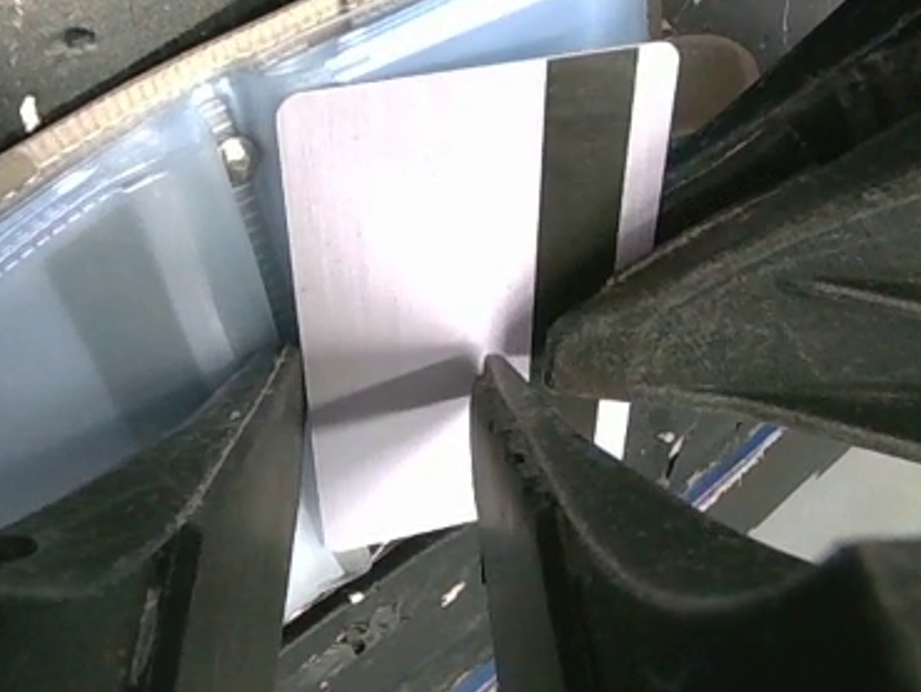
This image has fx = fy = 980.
If the robot picked up the white credit card, which horizontal direction would it need to carry it to reach the card holder at (8, 341)?
Answer:
left
Up or down: where is the white credit card in the image relative to the card holder at (8, 341)?
Answer:
up
